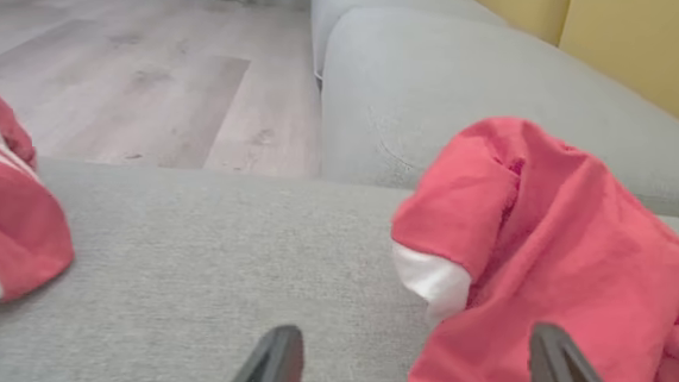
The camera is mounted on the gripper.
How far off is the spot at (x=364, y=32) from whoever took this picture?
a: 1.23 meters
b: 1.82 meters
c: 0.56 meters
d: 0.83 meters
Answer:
a: 1.23 meters
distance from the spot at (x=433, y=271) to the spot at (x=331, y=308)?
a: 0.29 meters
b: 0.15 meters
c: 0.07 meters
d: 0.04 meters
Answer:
c: 0.07 meters
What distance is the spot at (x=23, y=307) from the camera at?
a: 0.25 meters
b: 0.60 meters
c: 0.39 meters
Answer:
a: 0.25 meters
